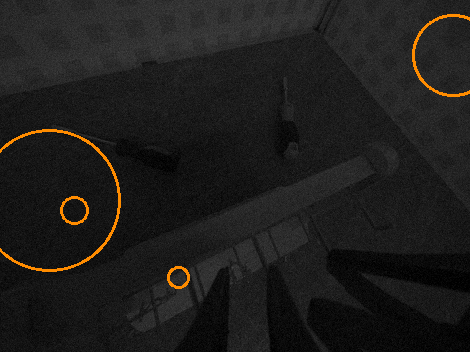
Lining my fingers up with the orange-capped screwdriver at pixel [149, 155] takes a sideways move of 13.8 cm left.
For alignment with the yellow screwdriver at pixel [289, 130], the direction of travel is right.
